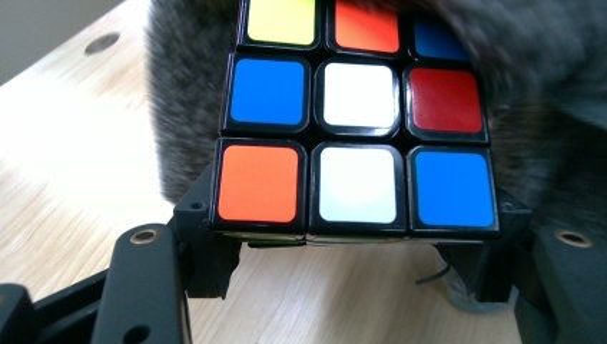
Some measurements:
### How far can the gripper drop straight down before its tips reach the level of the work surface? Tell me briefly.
The tool tip's height over the work surface is 6.5 cm.

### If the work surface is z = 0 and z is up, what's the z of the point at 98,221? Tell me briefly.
Relative to the work surface, the height of the point at 98,221 is 0.0 cm.

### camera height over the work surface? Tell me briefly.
The lens's height over the work surface is 15.4 cm.

